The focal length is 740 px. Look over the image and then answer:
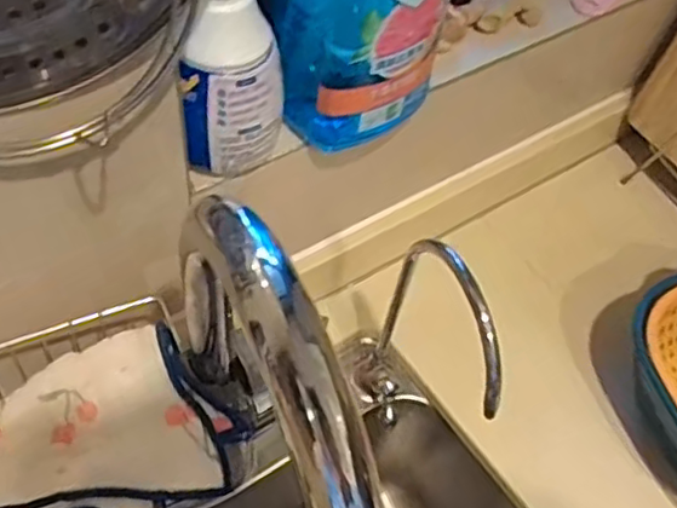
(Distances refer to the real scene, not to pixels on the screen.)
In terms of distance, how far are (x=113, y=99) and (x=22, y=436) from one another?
0.211 meters

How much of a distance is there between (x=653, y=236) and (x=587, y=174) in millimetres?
103

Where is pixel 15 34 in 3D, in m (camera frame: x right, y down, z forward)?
(-0.148, -0.101, 0.341)

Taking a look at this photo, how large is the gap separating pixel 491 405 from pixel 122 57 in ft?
0.939

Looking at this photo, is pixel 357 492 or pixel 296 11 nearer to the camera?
pixel 357 492

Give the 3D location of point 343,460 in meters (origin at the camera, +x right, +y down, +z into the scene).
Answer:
(0.002, 0.069, 0.248)

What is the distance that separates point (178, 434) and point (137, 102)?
0.189 m

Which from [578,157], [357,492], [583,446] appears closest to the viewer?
[357,492]

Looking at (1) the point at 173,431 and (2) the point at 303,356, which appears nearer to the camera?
(2) the point at 303,356

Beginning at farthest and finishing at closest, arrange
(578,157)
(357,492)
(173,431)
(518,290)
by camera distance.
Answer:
(578,157), (518,290), (173,431), (357,492)

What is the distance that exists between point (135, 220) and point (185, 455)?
0.511 feet

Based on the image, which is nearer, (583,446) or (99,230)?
(99,230)

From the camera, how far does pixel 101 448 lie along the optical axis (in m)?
0.417

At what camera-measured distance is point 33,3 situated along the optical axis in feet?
1.100

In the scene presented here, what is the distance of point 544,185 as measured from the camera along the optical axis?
31.44 inches

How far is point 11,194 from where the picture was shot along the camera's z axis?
41.3cm

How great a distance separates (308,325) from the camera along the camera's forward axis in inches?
10.16

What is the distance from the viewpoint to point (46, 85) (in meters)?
0.369

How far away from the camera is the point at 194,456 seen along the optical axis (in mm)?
419

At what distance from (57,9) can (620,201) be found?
63.3cm

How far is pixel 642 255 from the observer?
74.7cm

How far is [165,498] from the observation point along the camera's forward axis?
1.346ft

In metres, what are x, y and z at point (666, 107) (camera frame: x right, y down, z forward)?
(0.335, -0.150, 0.764)
